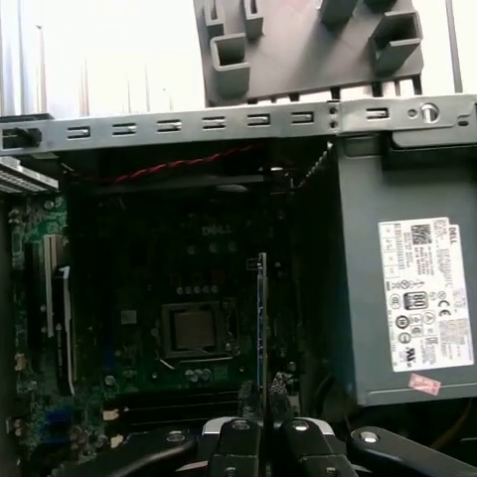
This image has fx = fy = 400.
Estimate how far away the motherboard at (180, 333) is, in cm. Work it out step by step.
True size ≈ 24.6 cm
Endpoints: (14, 336), (297, 332)
Apparent size = √((297 - 14)² + (336 - 332)²) = 283 px
Distance from the camera = focal length × true size / apparent size = 400 × 24.6 / 283 = 34.8 cm
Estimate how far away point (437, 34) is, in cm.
37.2
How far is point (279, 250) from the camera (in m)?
0.349
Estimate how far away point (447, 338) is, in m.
0.204
